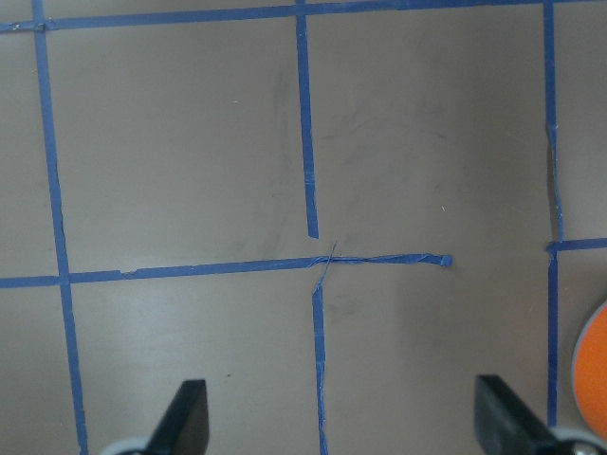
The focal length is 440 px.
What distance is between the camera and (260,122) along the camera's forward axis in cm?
41.9

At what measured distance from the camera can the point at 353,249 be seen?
43.2 cm

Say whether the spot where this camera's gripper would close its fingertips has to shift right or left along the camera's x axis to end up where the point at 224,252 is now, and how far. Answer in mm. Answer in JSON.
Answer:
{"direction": "left", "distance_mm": 91}

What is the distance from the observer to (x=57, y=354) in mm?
434

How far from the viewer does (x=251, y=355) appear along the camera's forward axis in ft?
1.442

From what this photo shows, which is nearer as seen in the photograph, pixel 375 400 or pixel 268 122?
pixel 268 122

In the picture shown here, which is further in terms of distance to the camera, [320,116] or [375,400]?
[375,400]

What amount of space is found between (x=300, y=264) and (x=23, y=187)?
0.902ft

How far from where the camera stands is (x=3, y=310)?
0.429m

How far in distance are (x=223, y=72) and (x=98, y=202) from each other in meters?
0.172

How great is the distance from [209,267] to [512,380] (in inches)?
12.90

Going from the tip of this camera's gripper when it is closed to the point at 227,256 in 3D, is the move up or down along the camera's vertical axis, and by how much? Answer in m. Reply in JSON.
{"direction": "up", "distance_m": 0.031}

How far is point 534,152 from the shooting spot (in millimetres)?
428

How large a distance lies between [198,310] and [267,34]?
0.894 feet

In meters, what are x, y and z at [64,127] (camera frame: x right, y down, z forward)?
(-0.226, -0.096, 0.414)

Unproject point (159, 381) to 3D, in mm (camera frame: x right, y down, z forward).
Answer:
(-145, 152, 439)

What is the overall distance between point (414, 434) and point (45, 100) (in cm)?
48.8

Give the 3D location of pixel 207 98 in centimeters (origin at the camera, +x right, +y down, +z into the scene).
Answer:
(-9.2, -12.4, 41.5)

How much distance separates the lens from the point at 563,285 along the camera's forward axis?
0.441 metres

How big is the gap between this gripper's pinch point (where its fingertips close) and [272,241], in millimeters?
276

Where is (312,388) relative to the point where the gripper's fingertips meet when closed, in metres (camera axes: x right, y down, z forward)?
(-0.004, 0.103, 0.283)

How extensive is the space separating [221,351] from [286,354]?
6.5 centimetres

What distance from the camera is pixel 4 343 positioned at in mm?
432

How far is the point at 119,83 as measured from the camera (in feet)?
1.352
